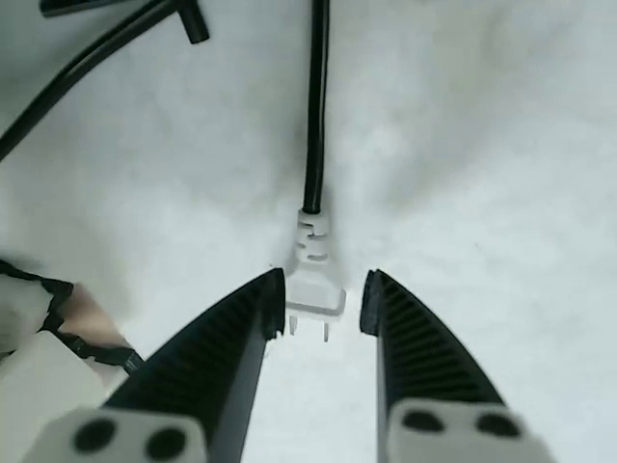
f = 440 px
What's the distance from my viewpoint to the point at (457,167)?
The camera is separated from the point at (457,167) by 0.12 m.
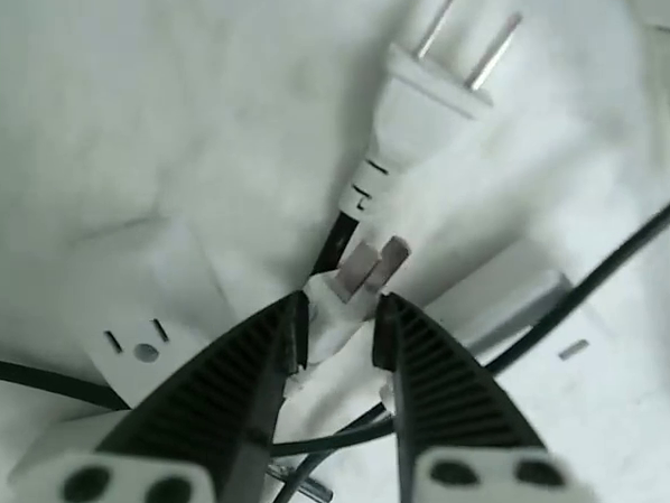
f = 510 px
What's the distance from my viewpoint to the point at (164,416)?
The camera is separated from the point at (164,416) by 0.09 m.
